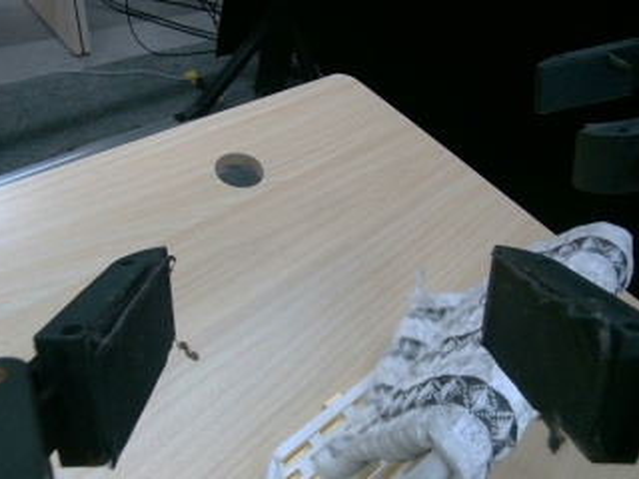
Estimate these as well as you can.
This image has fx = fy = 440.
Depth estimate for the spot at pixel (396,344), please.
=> 350 millimeters.
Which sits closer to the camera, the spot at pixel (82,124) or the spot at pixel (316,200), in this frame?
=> The spot at pixel (316,200).
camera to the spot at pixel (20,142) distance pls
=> 1142 millimeters.
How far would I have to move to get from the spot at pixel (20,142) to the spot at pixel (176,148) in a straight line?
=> 1002 millimeters.
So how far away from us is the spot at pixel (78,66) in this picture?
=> 1382 millimeters.
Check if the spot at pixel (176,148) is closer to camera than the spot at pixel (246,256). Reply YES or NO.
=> NO.
